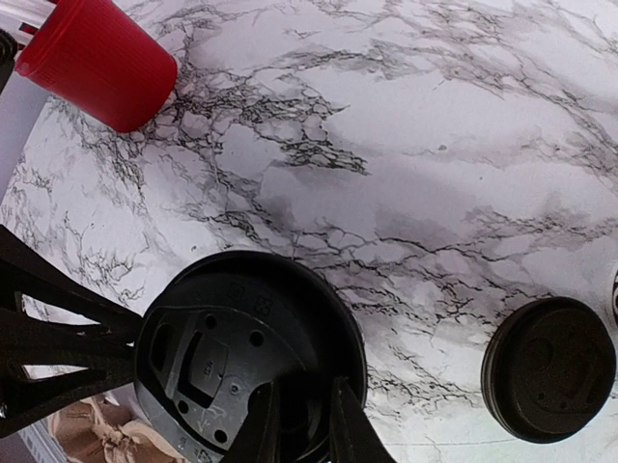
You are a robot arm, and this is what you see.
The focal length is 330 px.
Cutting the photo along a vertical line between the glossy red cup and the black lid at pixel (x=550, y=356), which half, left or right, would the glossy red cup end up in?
left
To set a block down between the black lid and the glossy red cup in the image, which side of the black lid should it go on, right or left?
left
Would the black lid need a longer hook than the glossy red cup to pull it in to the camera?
no
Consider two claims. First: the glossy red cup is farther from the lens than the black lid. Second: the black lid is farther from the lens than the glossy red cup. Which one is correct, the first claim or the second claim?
the first claim
